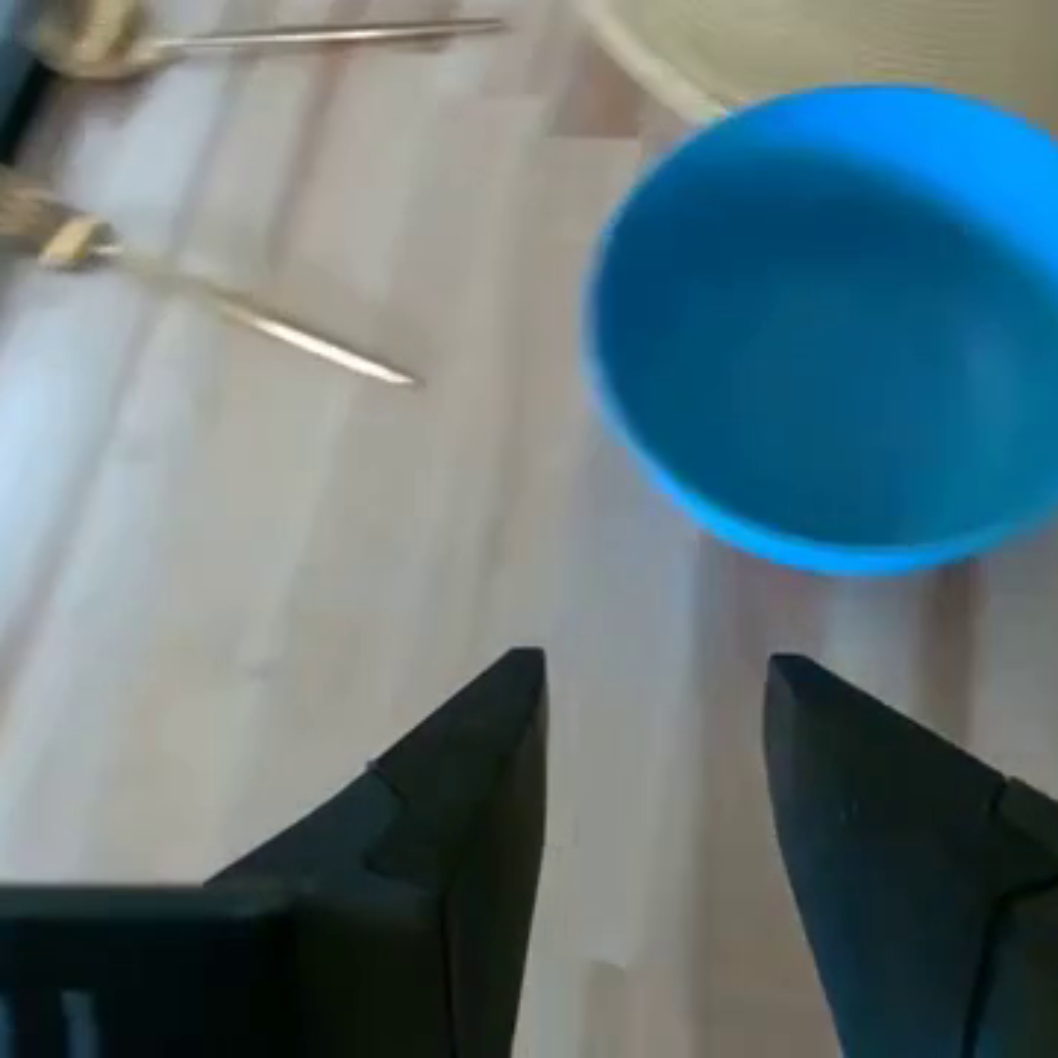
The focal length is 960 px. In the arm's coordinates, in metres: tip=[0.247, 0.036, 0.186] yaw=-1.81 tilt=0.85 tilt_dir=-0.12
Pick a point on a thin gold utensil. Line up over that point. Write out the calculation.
Thin gold utensil: pixel (7, 204)
Where the gripper would land: (717, 908)
Error right in the picture ≈ -0.278 m
Error up in the picture ≈ 0.280 m
Picture right, in the arm's axes = (cos(yaw), sin(yaw)) = (cos(-1.81), sin(-1.81)) = (-0.237, -0.972)
Picture up, in the arm's axes = (-sin(yaw), cos(yaw)) = (0.972, -0.237)
Move = error right × picture right + error up × picture up = -0.278 × (-0.237, -0.972) + 0.280 × (0.972, -0.237) = (0.338, 0.204) m
Target = tip + move = (0.247, 0.036) + (0.338, 0.204) = (0.585, 0.240) m
Distance to move = √(0.338² + 0.204²) = 0.395 m
Lined up before moving (within 0.02 m)? 0.395 ≥ 0.02, so no
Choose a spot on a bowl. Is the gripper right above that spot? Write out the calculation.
Bowl: pixel (877, 307)
Where the gripper would land: (717, 908)
Error right in the picture ≈ 0.063 m
Error up in the picture ≈ 0.172 m
Picture right, in the arm's axes = (cos(yaw), sin(yaw)) = (cos(-1.81), sin(-1.81)) = (-0.237, -0.972)
Picture up, in the arm's axes = (-sin(yaw), cos(yaw)) = (0.972, -0.237)
Move = error right × picture right + error up × picture up = 0.063 × (-0.237, -0.972) + 0.172 × (0.972, -0.237) = (0.152, -0.102) m
Target = tip + move = (0.247, 0.036) + (0.152, -0.102) = (0.399, -0.066) m
Distance to move = √(0.152² + (-0.102)²) = 0.183 m
Lined up (within 0.02 m)? 0.183 ≥ 0.02, so no
